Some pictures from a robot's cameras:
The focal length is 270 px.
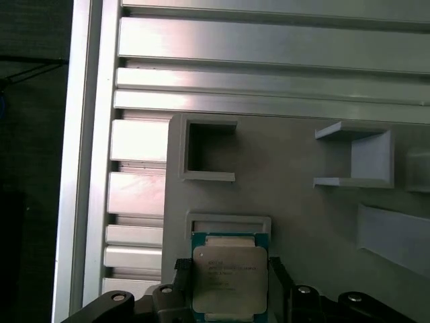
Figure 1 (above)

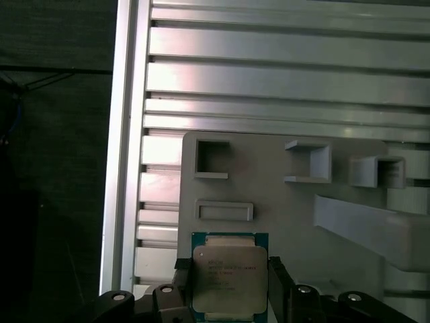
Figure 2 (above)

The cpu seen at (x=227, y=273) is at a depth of fifteen centimetres.
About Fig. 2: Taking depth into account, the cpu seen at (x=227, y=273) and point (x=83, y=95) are one hundred twenty-two centimetres apart.
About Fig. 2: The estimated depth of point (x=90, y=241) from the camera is one hundred twelve centimetres.
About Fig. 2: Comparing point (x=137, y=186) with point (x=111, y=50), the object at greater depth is point (x=111, y=50).
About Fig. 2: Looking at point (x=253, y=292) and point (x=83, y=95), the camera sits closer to point (x=253, y=292).
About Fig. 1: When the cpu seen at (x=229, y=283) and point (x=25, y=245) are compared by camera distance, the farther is point (x=25, y=245).
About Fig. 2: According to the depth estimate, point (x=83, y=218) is one hundred thirteen centimetres from the camera.
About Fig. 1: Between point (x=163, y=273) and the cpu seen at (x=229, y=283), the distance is six centimetres.
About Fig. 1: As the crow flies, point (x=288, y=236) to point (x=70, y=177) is seventeen centimetres.
